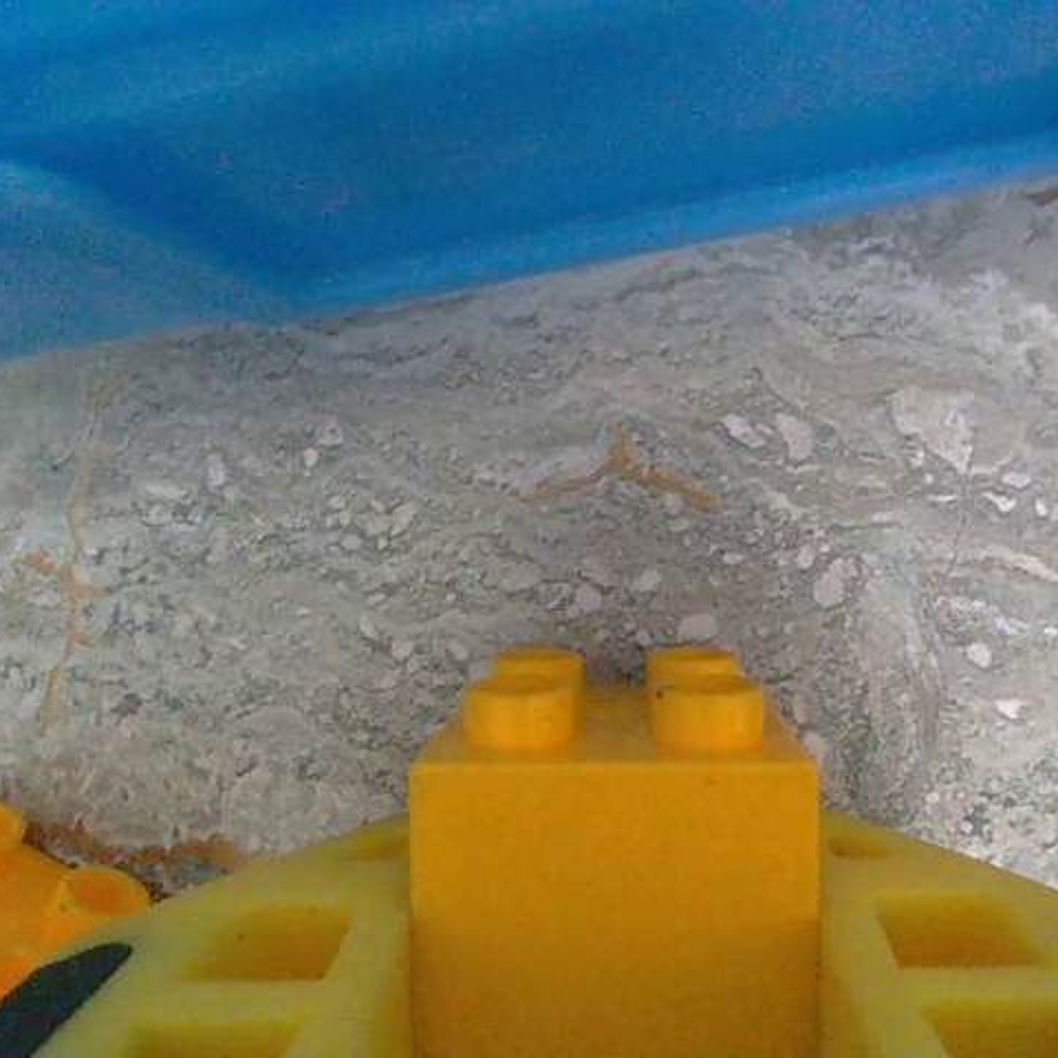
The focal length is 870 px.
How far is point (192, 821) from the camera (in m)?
0.099
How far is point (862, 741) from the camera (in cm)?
9.6
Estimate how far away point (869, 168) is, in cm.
7.0
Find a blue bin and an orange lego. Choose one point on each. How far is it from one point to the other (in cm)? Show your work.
Blue bin: pixel (113, 166), depth ≈ 4.8 cm
Orange lego: pixel (618, 838), depth ≈ 6.6 cm
Gap in the image plane ≈ 5.2 cm
Depth gap = 6.6 − 4.8 = 1.8 cm
Straight-line distance = √(gap in the image plane² + depth gap²) = √(5.2² + 1.8²) = 5.5 cm
